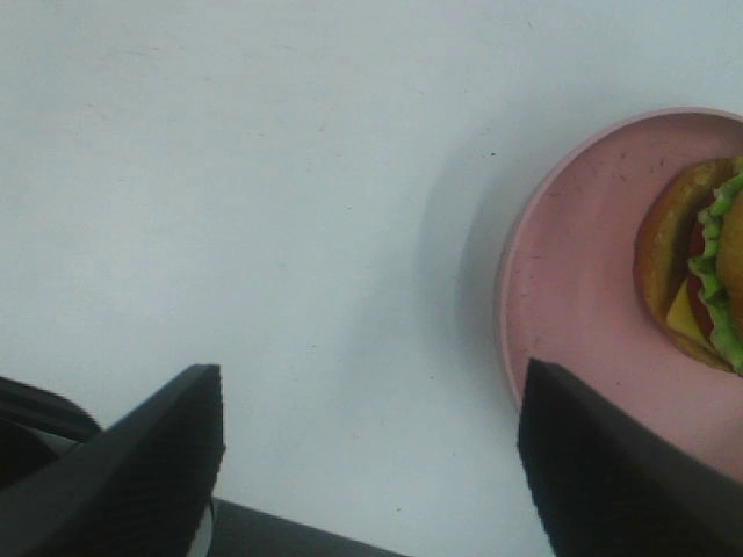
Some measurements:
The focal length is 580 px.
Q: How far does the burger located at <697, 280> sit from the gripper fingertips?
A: roughly 20.3 centimeters
